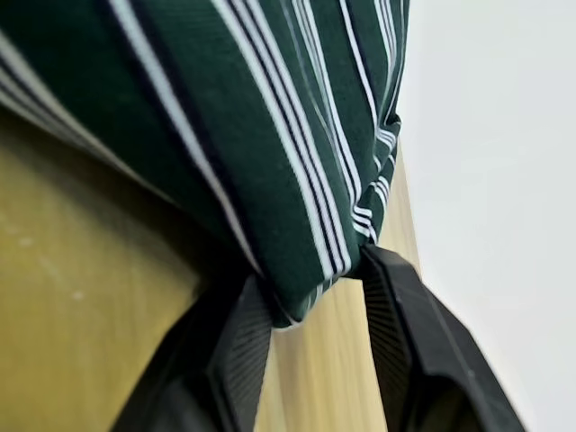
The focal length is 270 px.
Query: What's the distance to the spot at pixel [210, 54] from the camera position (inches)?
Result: 2.2
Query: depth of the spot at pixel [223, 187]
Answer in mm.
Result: 66
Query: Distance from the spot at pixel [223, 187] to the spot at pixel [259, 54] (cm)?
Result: 3.1
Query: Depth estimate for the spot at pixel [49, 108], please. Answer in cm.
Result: 5.3
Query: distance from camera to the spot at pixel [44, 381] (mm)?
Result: 55
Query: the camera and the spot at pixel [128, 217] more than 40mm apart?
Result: Yep.
